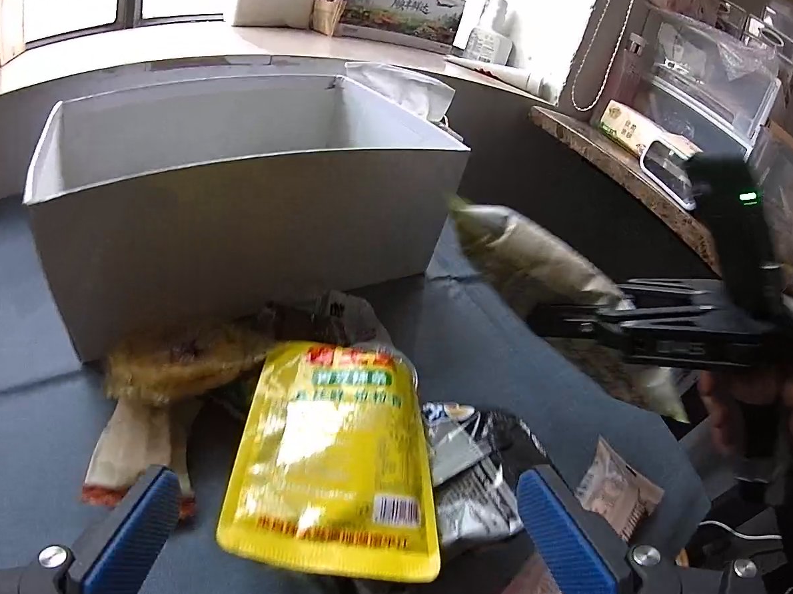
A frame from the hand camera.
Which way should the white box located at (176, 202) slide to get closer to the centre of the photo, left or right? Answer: Right
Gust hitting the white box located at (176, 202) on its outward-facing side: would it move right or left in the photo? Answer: Right
